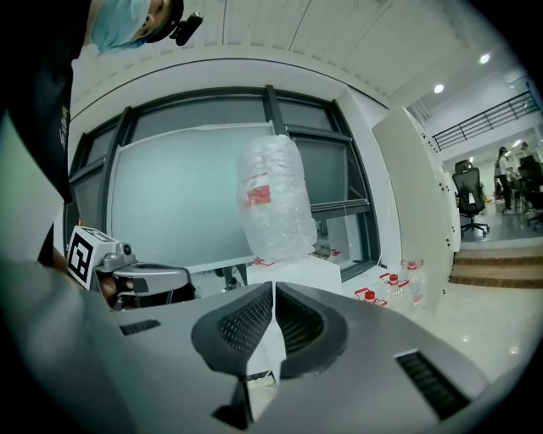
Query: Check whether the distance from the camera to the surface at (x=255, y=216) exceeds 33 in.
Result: No
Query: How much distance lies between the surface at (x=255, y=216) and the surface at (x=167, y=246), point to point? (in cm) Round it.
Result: 92 cm
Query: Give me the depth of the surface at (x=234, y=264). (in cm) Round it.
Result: 91 cm
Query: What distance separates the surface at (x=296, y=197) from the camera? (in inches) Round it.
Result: 16 in
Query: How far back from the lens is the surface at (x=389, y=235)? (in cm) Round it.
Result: 108 cm
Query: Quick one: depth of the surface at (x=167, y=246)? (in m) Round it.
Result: 0.83 m
